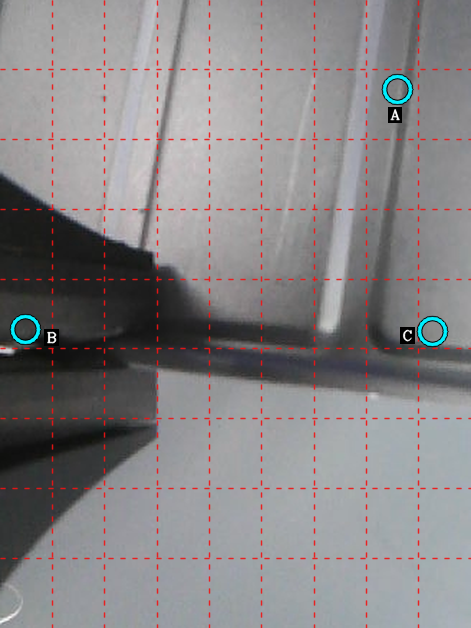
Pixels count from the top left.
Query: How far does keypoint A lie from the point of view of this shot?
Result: 11.3 centimetres.
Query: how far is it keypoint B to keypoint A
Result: 6.9 centimetres.
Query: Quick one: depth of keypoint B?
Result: 8.4 centimetres.
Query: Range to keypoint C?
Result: 10.3 centimetres.
